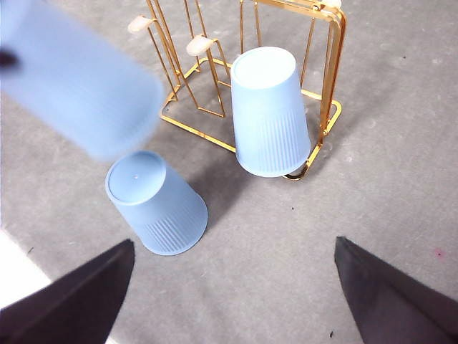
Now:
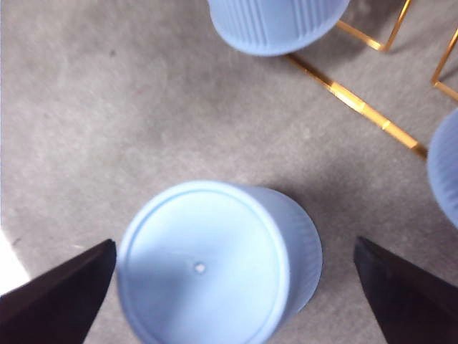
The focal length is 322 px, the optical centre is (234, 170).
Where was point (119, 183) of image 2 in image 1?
[94, 204]
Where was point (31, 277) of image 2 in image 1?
[40, 268]
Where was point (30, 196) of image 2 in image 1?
[38, 224]
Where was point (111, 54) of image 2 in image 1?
hidden
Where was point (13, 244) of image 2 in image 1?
[29, 251]
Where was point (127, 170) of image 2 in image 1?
[99, 196]
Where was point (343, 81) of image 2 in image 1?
[208, 134]
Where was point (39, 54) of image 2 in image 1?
[40, 149]
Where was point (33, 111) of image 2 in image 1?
[38, 178]
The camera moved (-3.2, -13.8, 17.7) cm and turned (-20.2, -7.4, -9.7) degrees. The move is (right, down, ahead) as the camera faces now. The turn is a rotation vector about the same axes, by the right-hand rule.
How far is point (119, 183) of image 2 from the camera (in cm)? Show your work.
Same point in image 1: (94, 204)
Lens distortion: small
Without the rotation = (94, 204) rotated by (20.2, 7.4, 9.7) degrees = (143, 69)
Shift in y = 69 − 183 = -114 px
Pixels from centre = 69 − 170 = -101 px
Depth = (focal length × move down − pixels from centre × move ahead) / shift = (322 × (-13.8) − (-101) × 17.7) / (-114) = (-4443.6 − (-1787.7)) / (-114) = -2655.9 / (-114) = 23.3 cm
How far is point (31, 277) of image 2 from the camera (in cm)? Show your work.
Same point in image 1: (40, 268)
Lens distortion: small
Without the rotation = (40, 268) rotated by (20.2, 7.4, 9.7) degrees = (94, 122)
Shift in y = 122 − 277 = -155 px
Pixels from centre = 122 − 170 = -48 px
Depth = (focal length × move down − pixels from centre × move ahead) / shift = (322 × (-13.8) − (-48) × 17.7) / (-155) = (-4443.6 − (-849.6)) / (-155) = -3594 / (-155) = 23.2 cm
